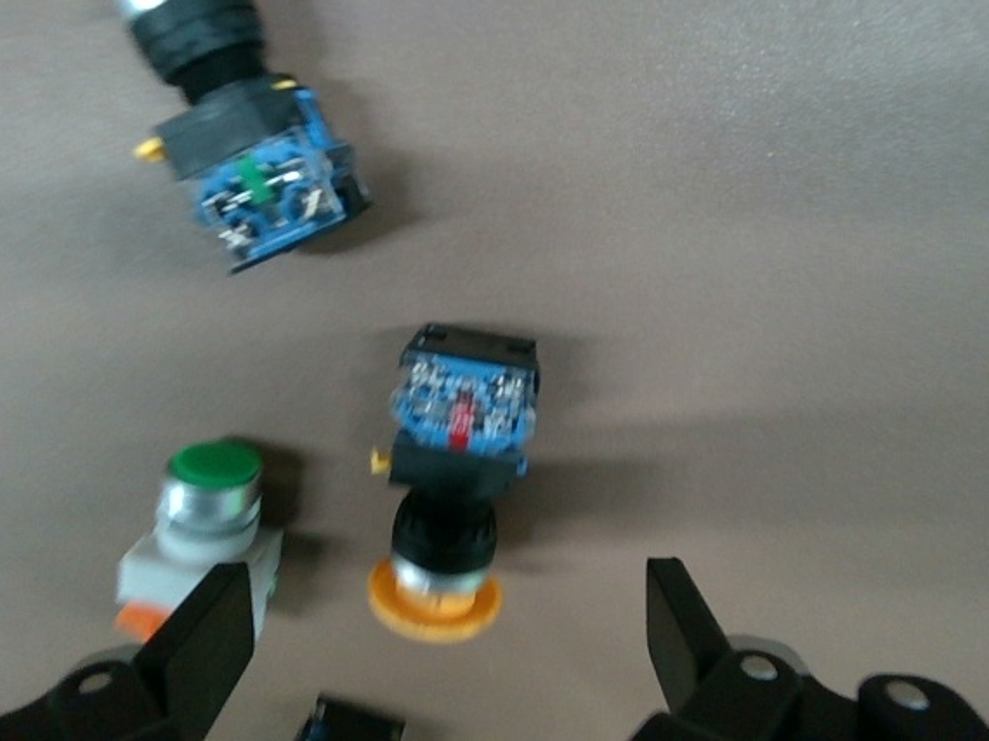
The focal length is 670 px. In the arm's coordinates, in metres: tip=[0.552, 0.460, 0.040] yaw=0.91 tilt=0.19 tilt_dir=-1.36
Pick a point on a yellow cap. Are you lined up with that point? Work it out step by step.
Yellow cap: pixel (429, 618)
Going straight down, the gripper lands at: (458, 540)
Offset right in the picture ~ -0.009 m
Offset up in the picture ~ -0.023 m
Picture right, in the arm's axes = (cos(yaw), sin(yaw)) = (cos(0.91), sin(0.91)) = (0.614, 0.790)
Picture up, in the arm's axes = (-sin(yaw), cos(yaw)) = (-0.790, 0.614)
Move = offset right * picture right + offset up * picture up = -0.009 * (0.614, 0.790) + (-0.023) * (-0.790, 0.614) = (0.013, -0.021) m
Goal = tip + move = (0.552, 0.460) + (0.013, -0.021) = (0.565, 0.439) m
Distance to move = sqrt(0.013**2 + (-0.021)**2) = 0.025 m
Lined up (within 0.02 m)? 0.025 >= 0.02, so no
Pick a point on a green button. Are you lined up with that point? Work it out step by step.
Green button: pixel (221, 464)
Going straight down, the gripper lands at: (458, 540)
Offset right in the picture ~ -0.071 m
Offset up in the picture ~ 0.013 m
Picture right, in the arm's axes = (cos(yaw), sin(yaw)) = (cos(0.91), sin(0.91)) = (0.614, 0.790)
Picture up, in the arm's axes = (-sin(yaw), cos(yaw)) = (-0.790, 0.614)
Move = offset right * picture right + offset up * picture up = -0.071 * (0.614, 0.790) + 0.013 * (-0.790, 0.614) = (-0.054, -0.048) m
Goal = tip + move = (0.552, 0.460) + (-0.054, -0.048) = (0.498, 0.412) m
Distance to move = sqrt((-0.054)**2 + (-0.048)**2) = 0.072 m
Lined up (within 0.02 m)? 0.072 >= 0.02, so no
